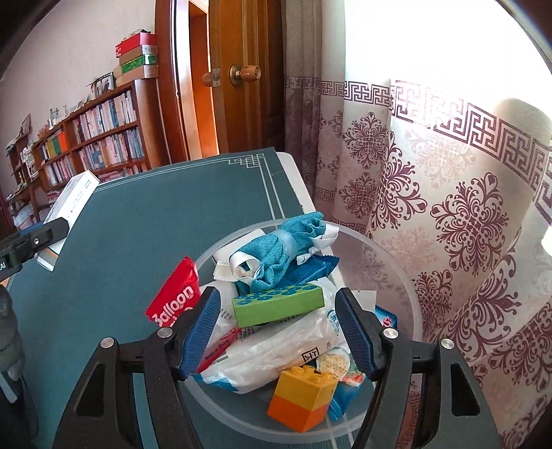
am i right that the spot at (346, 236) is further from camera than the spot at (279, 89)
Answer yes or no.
no

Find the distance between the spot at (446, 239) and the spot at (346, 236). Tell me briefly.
Just about 15.6 centimetres.

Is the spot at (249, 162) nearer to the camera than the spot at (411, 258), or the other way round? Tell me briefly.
The spot at (411, 258).

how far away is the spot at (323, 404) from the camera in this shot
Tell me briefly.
Somewhere near 10.4 centimetres.

